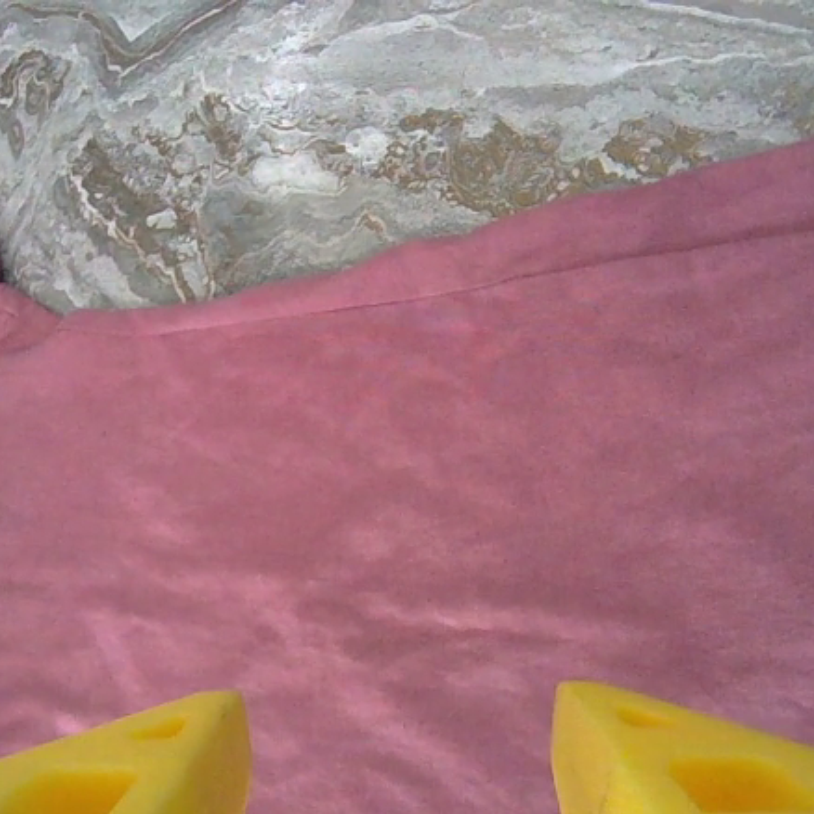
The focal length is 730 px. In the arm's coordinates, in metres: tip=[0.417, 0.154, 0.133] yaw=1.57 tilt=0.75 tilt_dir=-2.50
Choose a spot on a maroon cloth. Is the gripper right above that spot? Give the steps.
Maroon cloth: pixel (647, 437)
Going straight down, the gripper lands at: (604, 628)
Offset right in the image ≈ 0.014 m
Offset up in the image ≈ 0.049 m
Image right, in the arm's axes = (cos(yaw), sin(yaw)) = (cos(1.57), sin(1.57)) = (0.001, 1.000)
Image up, in the arm's axes = (-sin(yaw), cos(yaw)) = (-1.000, 0.001)
Move = offset right · image right + offset up · image up = 0.014 · (0.001, 1.000) + 0.049 · (-1.000, 0.001) = (-0.049, 0.014) m
Target = tip + move = (0.417, 0.154) + (-0.049, 0.014) = (0.368, 0.168) m
Length of the move = √((-0.049)² + 0.014²) = 0.051 m
Lined up (within 0.02 m)? 0.051 ≥ 0.02, so no
